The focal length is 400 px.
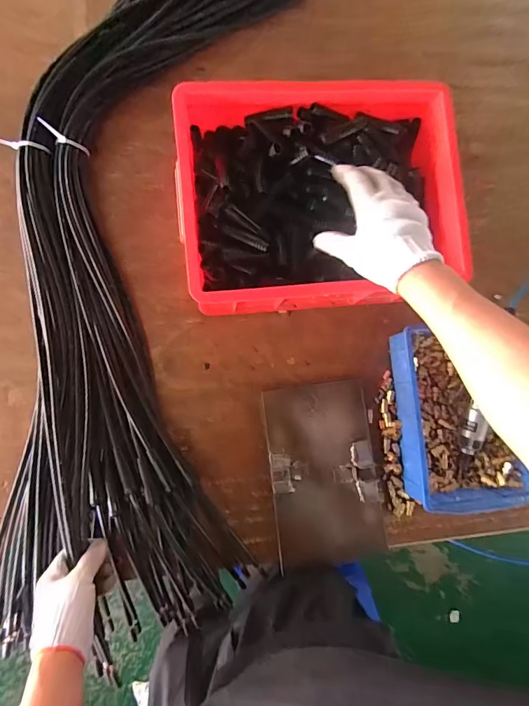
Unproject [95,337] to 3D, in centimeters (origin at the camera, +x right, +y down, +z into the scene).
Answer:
(-26.2, -2.3, 61.6)

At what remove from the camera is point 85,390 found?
0.61m

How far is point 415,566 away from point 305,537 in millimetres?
1034

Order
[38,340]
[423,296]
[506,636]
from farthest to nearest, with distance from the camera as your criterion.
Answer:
1. [506,636]
2. [38,340]
3. [423,296]

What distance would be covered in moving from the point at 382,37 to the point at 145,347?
0.75 meters

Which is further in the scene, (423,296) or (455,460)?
(455,460)

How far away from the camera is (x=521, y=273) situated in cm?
73.0

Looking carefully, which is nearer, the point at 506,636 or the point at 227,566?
the point at 227,566

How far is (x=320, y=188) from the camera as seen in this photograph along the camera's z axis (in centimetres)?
59.0

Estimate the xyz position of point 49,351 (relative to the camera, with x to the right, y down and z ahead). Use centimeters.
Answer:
(-32.7, -0.3, 60.3)

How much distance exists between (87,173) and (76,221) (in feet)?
0.28

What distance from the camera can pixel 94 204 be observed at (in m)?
0.64

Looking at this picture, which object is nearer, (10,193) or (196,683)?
(196,683)

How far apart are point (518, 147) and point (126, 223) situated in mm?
736

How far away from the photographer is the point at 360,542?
66.1cm

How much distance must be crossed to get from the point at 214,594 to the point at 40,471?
332 millimetres

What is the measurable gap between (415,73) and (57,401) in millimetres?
882

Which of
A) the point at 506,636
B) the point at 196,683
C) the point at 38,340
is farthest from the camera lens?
the point at 506,636

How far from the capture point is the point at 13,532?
599 mm

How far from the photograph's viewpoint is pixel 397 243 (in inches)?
17.46

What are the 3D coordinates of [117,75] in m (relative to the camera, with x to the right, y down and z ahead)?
(-0.238, -0.449, 0.643)

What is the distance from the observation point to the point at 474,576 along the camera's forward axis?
5.387 feet

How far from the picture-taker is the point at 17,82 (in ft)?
2.24
